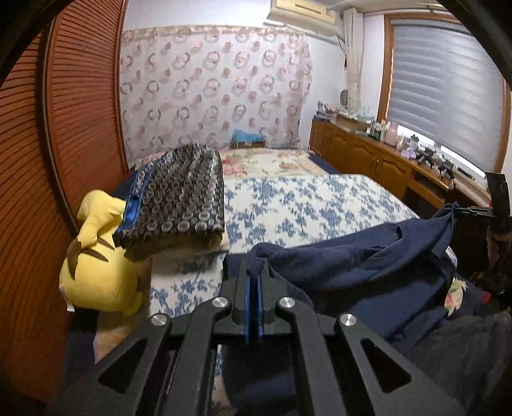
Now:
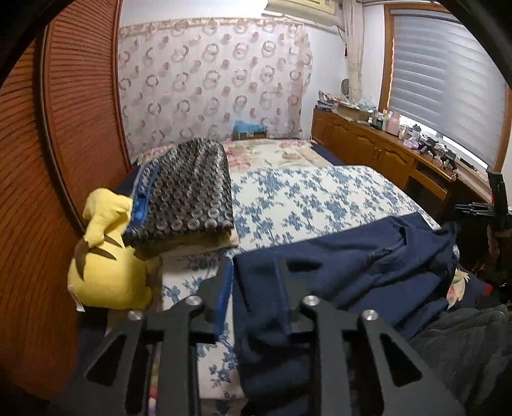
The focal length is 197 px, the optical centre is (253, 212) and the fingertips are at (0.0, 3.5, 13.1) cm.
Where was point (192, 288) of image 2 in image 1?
[180, 292]
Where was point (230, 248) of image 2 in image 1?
[221, 253]
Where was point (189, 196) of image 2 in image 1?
[181, 199]
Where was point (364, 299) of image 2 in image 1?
[357, 306]
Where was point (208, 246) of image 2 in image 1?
[198, 250]
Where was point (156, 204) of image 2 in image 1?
[148, 205]
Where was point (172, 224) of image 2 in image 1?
[162, 226]
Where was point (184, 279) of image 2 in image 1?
[172, 282]
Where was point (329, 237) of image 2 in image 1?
[322, 243]
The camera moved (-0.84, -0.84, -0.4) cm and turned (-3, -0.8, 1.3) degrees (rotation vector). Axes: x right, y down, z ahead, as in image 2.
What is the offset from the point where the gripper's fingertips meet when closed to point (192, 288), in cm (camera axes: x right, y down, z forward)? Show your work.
In image 1: (180, 292)
Lens distortion: too large to triangulate
Estimated depth ~ 24.1 cm
Right of the camera ~ -8.2 cm
Down from the camera ~ 10.2 cm
Offset = (right, down, depth) - fingertips = (-8.2, 10.2, 24.1) - (0.0, 3.5, 13.1) = (-8.2, 6.7, 11.0) cm
Between the fingers? no
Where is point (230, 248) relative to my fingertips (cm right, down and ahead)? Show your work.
In image 1: (221, 253)
Lens distortion: small
Without the rotation = (221, 253) rotated by (3, 0.8, -1.3) degrees = (225, 243)
Disparity in x = 225 - 230 = -5 px, too small to triangulate
Estimated depth ~ 30.4 cm
Right of the camera ~ -3.6 cm
Down from the camera ~ 5.7 cm
Offset = (right, down, depth) - fingertips = (-3.6, 5.7, 30.4) - (0.0, 3.5, 13.1) = (-3.6, 2.2, 17.3) cm
Between the fingers? no
